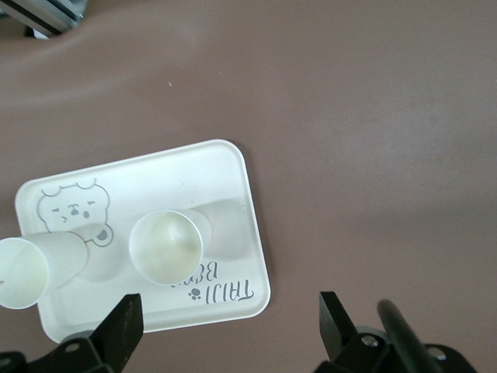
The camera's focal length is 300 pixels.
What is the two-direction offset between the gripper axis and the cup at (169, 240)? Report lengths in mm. left 90, down 33
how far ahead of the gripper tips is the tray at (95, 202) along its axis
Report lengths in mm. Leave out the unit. 234
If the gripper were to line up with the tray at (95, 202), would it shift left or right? left
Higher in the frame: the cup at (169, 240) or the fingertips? the cup at (169, 240)
